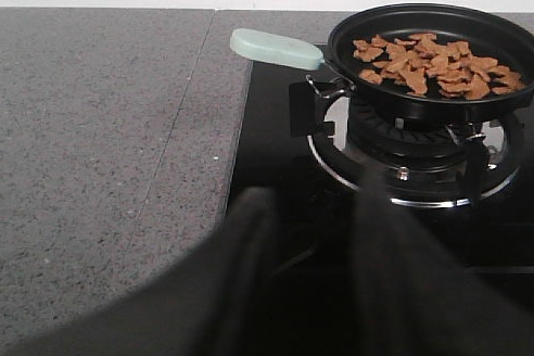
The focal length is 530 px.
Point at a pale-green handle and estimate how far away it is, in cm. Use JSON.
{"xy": [263, 47], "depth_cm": 34.0}
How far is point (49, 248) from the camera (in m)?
0.35
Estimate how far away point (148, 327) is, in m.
0.07
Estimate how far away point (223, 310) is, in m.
0.07
